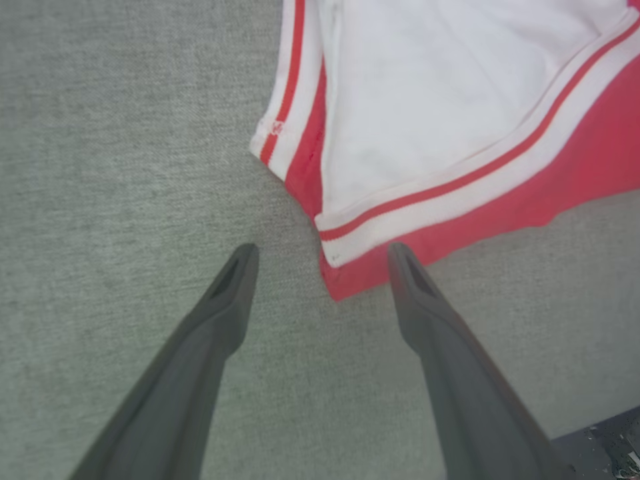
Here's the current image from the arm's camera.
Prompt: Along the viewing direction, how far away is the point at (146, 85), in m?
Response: 0.115 metres

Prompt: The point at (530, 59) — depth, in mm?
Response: 123 millimetres

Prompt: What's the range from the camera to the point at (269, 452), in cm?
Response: 12.9 centimetres

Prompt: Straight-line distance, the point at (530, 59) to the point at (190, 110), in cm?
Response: 13.4 centimetres

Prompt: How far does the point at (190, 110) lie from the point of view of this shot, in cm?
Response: 11.6 centimetres

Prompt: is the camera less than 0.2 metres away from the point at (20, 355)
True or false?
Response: true

